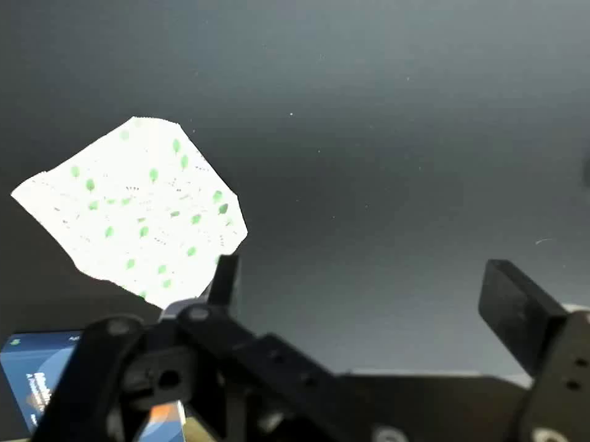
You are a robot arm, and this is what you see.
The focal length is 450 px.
Query: Estimate the distance from the camera to the surface at (512, 349). Answer in cm. Use a full sentence.
Result: Looking through the camera, the surface at (512, 349) is about 14.2 cm away.
Query: what is distance between the surface at (512, 349) and the surface at (587, 179)
Answer in cm. Use a full sentence.
Result: The surface at (512, 349) and the surface at (587, 179) sit about 59.3 cm from each other.
Query: Distance between the surface at (118, 390) and the surface at (283, 244) please
Answer in cm. Use a full sentence.
Result: The vector from the surface at (118, 390) to the surface at (283, 244) has a length of 54.4 cm.
Query: Say whether the surface at (16, 56) is located less than 100 cm from the camera that shot this.
Result: Yes.
